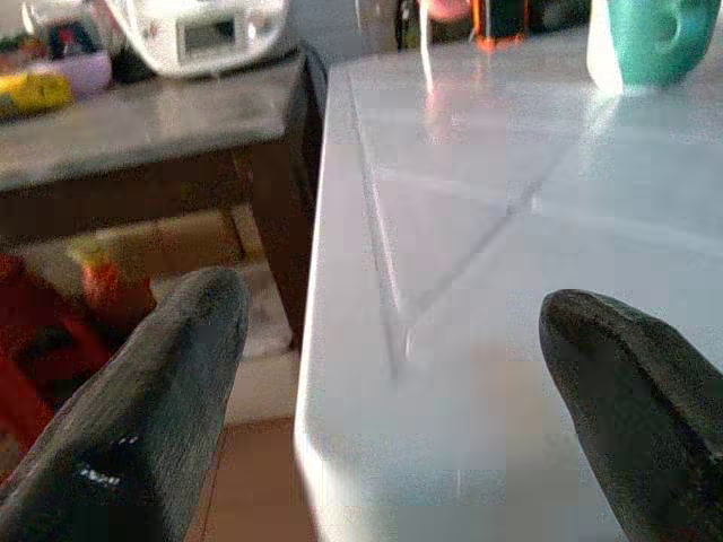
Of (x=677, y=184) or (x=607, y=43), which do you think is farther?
(x=607, y=43)

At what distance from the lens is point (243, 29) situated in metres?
0.750

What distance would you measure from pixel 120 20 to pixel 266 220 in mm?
683

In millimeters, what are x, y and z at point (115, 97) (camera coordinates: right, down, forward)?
(-421, -288, 774)

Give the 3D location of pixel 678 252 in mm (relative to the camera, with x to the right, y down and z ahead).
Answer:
(102, -5, 149)

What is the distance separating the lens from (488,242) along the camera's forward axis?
173mm

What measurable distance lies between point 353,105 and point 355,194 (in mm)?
234

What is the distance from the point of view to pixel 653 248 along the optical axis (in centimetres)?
15.3

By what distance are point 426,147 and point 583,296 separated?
21.2cm

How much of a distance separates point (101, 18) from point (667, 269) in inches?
44.20

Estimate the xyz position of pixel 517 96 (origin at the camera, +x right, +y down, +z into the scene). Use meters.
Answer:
(0.120, -0.134, 0.360)

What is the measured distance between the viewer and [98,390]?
6.1cm

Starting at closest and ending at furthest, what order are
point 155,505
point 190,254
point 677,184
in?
point 155,505 < point 677,184 < point 190,254

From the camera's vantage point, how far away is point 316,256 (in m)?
0.186

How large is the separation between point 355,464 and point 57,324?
1.015 metres

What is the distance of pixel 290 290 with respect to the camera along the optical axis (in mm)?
586

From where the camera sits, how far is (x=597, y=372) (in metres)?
0.080

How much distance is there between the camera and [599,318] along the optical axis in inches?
3.22

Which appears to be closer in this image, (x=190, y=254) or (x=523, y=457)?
(x=523, y=457)

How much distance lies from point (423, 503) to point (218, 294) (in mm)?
65

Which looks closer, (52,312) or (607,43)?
(607,43)

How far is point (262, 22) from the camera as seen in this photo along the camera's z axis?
2.454 feet

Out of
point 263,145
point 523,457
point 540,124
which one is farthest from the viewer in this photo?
point 263,145
